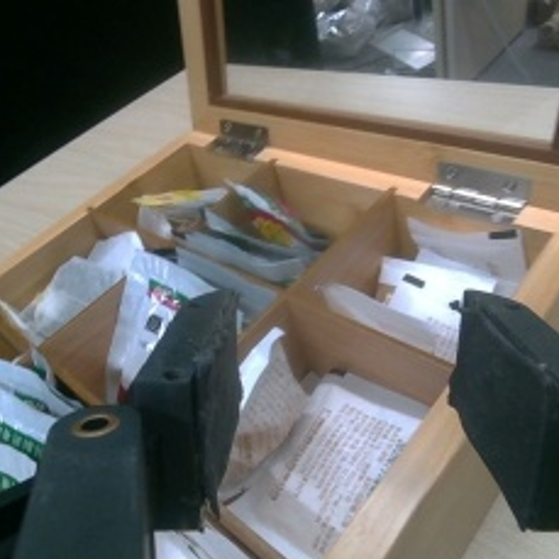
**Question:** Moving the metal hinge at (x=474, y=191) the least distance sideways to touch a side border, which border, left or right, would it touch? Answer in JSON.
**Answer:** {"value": "right"}

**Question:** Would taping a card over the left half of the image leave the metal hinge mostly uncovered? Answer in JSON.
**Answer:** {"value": "yes"}

